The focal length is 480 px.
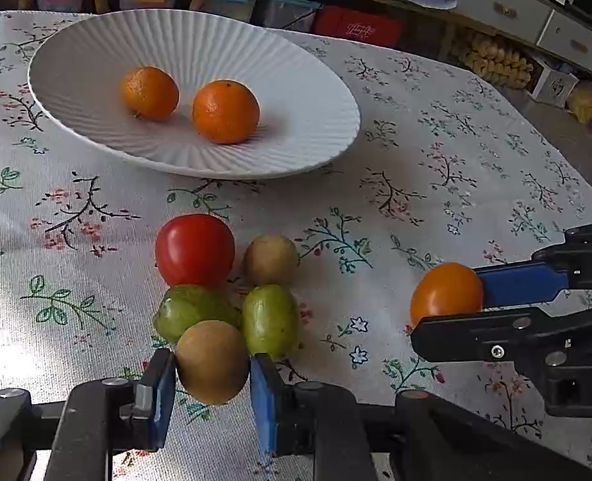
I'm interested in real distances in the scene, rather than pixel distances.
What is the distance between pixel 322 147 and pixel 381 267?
0.075 metres

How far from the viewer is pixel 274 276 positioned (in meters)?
0.226

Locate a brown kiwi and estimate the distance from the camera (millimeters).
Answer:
(211,361), 143 millimeters

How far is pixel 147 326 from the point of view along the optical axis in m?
0.200

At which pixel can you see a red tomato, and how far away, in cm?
(194, 250), 20.5 cm

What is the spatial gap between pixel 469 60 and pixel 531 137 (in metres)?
1.249

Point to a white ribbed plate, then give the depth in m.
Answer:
(290,133), 0.298 m

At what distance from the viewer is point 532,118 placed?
5.161 feet

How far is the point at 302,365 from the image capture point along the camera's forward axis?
212 millimetres

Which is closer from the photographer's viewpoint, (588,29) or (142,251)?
(142,251)

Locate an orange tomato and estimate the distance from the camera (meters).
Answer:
(446, 292), 0.185 meters

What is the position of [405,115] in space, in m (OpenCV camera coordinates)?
(0.105, -0.116, 0.433)

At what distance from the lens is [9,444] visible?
70 millimetres

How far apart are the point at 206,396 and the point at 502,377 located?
17.7 cm

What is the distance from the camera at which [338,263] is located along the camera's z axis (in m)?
0.262

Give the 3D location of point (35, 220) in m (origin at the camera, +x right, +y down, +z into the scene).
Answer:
(-0.128, -0.011, 0.212)

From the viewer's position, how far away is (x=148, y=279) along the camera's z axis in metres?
0.216

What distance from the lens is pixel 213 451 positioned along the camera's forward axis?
0.555 feet

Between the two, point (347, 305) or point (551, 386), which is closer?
point (551, 386)

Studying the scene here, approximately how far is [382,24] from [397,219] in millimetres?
1267

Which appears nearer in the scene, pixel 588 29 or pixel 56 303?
pixel 56 303
